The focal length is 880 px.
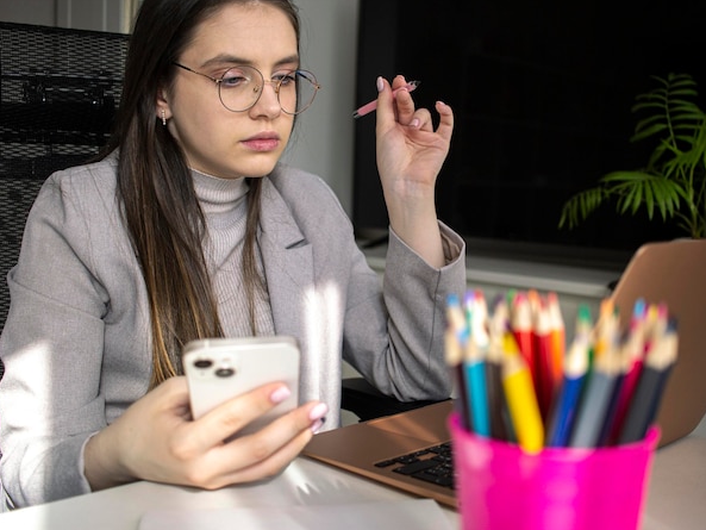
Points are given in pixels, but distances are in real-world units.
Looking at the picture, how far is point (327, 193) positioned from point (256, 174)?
0.79 ft

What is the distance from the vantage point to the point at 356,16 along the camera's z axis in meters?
3.17

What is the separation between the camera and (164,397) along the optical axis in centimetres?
69

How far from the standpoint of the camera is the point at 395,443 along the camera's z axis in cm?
82

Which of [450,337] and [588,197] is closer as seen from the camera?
[450,337]

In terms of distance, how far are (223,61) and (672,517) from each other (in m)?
0.79

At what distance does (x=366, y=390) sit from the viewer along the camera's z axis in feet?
4.16

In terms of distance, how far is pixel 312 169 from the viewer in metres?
3.18

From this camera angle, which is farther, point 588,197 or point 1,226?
point 588,197

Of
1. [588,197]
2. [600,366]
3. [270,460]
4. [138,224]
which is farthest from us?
[588,197]

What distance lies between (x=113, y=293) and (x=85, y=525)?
1.59 feet

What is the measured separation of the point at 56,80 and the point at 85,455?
66cm

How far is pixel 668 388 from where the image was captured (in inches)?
30.6

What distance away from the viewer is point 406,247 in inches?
46.9

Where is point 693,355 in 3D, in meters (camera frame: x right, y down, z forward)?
(0.30, 0.08, 0.77)

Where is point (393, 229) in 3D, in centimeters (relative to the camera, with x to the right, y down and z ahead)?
(6, -5, 123)

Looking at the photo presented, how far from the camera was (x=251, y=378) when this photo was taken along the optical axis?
0.61 m

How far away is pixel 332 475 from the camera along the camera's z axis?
75 cm

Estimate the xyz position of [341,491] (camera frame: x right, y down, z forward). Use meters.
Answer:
(-0.01, 0.18, 0.71)

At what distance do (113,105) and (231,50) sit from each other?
274 millimetres

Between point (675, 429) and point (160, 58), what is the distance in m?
0.80

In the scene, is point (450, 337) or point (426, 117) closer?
point (450, 337)

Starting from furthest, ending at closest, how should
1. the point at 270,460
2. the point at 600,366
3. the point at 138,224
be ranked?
the point at 138,224, the point at 270,460, the point at 600,366
